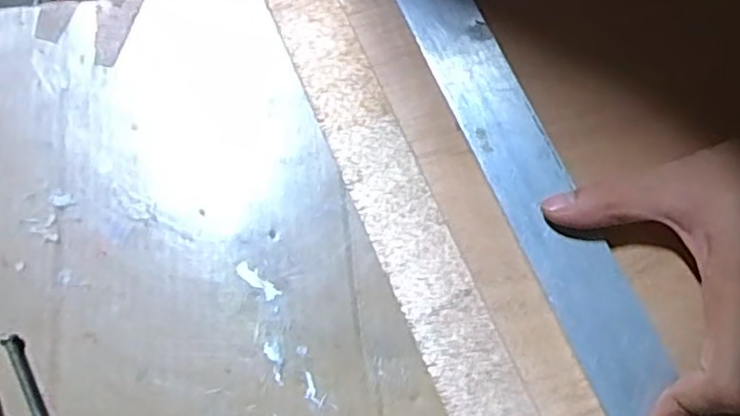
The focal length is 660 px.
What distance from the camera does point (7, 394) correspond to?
0.312 meters

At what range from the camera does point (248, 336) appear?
12.34 inches

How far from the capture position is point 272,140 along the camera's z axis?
0.344 metres

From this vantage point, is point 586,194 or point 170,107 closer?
point 586,194

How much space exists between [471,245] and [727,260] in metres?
0.111

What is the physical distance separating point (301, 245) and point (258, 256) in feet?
0.069

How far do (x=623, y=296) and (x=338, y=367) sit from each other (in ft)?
0.440

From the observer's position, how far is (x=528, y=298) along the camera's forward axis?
0.295 meters

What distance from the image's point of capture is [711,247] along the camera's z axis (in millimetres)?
265

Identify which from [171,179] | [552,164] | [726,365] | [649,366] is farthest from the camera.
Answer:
[171,179]

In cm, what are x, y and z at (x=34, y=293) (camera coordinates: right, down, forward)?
(-15.4, 4.0, 33.0)

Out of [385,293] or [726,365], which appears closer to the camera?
[726,365]

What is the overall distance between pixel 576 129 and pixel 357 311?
14.1 cm

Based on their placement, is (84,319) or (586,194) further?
(84,319)

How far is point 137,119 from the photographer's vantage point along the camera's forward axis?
1.171 ft

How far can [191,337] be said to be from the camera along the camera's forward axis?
1.039 ft

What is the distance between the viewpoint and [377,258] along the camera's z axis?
1.045ft

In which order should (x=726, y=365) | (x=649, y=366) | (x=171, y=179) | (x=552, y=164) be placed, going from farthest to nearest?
(x=171, y=179) > (x=552, y=164) > (x=649, y=366) > (x=726, y=365)

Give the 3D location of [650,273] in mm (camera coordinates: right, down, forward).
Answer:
(132, 31, 295)

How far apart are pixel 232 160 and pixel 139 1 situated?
0.110 meters

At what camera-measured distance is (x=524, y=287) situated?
0.975ft

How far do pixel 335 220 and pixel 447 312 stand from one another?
0.072 meters

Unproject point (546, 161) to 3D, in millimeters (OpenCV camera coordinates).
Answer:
(86, -22, 311)
